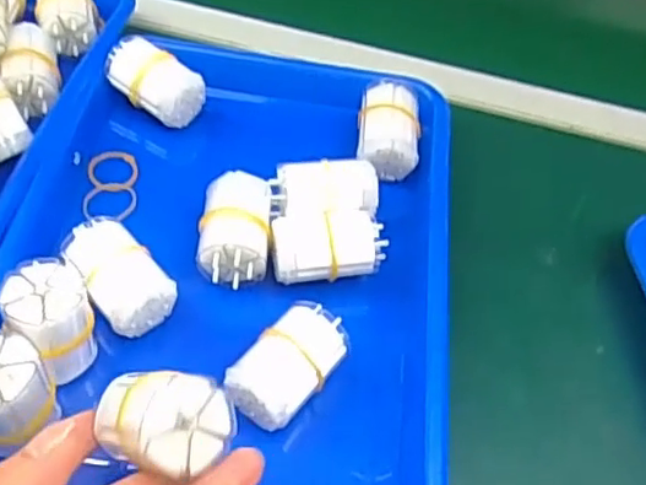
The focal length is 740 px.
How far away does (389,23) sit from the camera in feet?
7.00

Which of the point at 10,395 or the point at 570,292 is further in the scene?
the point at 570,292

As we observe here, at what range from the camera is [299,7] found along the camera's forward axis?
2.12 m

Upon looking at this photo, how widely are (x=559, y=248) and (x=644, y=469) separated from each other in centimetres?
14.8

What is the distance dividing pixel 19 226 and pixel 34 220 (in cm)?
1.2

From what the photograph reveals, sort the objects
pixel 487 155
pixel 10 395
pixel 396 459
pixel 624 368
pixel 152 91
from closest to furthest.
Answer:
pixel 10 395, pixel 396 459, pixel 624 368, pixel 152 91, pixel 487 155

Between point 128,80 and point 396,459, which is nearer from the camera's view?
point 396,459

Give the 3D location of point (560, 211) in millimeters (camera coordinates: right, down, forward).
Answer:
(163, -21, 511)

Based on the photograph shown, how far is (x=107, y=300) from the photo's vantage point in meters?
0.38

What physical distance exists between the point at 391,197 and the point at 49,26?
264mm

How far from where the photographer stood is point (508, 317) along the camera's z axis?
45.1 centimetres

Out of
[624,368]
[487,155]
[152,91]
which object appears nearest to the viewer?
[624,368]

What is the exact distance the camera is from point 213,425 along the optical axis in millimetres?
296

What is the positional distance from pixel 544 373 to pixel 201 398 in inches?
8.67

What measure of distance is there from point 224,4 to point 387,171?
183.2 centimetres

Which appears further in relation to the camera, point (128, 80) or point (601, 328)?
point (128, 80)

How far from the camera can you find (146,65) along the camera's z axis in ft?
1.61

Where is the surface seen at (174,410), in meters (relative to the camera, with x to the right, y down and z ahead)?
(-0.058, 0.065, 0.288)

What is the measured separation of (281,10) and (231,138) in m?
1.72

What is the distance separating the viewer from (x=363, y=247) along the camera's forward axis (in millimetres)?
426

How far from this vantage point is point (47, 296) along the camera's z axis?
0.35 m

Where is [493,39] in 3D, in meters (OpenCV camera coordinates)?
(0.460, -0.546, 2.002)

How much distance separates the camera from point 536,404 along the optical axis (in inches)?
16.36
